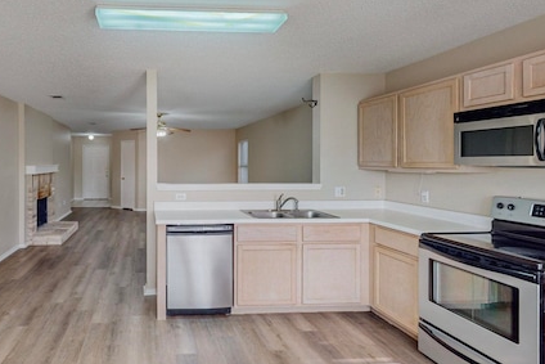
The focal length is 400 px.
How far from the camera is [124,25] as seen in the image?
246cm

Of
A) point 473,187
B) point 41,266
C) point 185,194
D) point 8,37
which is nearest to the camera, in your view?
point 8,37

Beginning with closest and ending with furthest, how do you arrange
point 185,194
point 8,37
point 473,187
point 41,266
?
1. point 8,37
2. point 473,187
3. point 185,194
4. point 41,266

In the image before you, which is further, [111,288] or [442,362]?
[111,288]

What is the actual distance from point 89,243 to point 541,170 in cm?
607

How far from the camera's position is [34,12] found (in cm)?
234

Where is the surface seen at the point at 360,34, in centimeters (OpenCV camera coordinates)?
(65, -112, 307)

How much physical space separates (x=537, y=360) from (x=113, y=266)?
14.6 ft

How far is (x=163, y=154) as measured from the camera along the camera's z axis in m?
10.8

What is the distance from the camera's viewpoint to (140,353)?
9.24ft

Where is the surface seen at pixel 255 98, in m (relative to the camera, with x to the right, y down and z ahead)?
(-0.28, -1.24, 5.88)

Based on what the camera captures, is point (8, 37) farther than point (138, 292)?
No

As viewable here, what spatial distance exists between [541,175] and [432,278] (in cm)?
96

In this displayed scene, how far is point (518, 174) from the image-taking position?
2954 mm

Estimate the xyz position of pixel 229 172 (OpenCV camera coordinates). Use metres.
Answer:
(-1.25, -0.26, 11.24)

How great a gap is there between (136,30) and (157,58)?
0.83 metres

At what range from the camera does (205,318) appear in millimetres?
3503

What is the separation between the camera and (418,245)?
3051 millimetres

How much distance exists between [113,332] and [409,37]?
329cm

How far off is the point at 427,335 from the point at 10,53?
3.94 meters

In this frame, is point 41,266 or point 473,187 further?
point 41,266

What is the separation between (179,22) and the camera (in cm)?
252

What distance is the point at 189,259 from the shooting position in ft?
11.3
